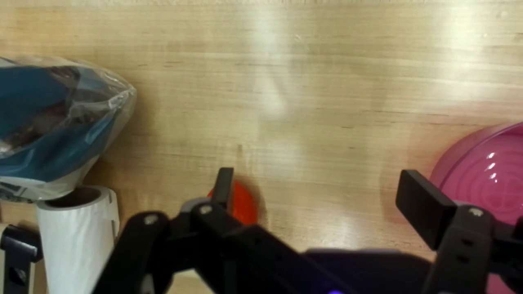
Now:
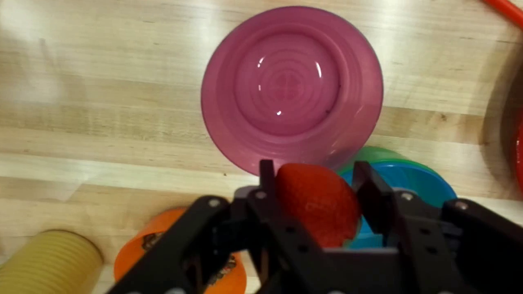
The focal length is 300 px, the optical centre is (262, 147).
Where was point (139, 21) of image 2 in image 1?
[338, 127]
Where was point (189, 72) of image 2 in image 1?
[384, 176]
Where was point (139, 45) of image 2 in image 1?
[335, 150]
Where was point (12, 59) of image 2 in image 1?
[209, 163]
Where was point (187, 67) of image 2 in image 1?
[383, 170]
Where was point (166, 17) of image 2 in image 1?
[368, 123]
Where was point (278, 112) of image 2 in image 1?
hidden
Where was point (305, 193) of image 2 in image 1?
moved
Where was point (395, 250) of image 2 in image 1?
on the gripper
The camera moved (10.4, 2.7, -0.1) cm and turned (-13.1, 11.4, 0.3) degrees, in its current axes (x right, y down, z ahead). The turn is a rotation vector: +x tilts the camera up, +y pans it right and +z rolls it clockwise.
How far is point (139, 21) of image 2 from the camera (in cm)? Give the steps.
Same point in image 1: (338, 127)
Lens distortion: small
Without the rotation = (338, 127) rotated by (13.1, -11.4, -0.3) degrees = (278, 57)
Shift in x = 278 − 139 = 139 px
Pixels from centre = 278 − 262 = 16 px
Depth = (focal length × move right − pixels from centre × move ahead) ÷ shift = (300 × 10.4 − 16 × (-0.1)) ÷ 139 = (3120 − (-1.6)) ÷ 139 = 3121.6 ÷ 139 = 22.5 cm
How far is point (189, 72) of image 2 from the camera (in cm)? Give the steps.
Same point in image 1: (384, 176)
Lens distortion: small
Without the rotation = (384, 176) rotated by (13.1, -11.4, -0.3) degrees = (319, 107)
Shift in x = 319 − 189 = 130 px
Pixels from centre = 319 − 262 = 57 px
Depth = (focal length × move right − pixels from centre × move ahead) ÷ shift = (300 × 10.4 − 57 × (-0.1)) ÷ 130 = (3120 − (-5.7)) ÷ 130 = 3125.7 ÷ 130 = 24.0 cm
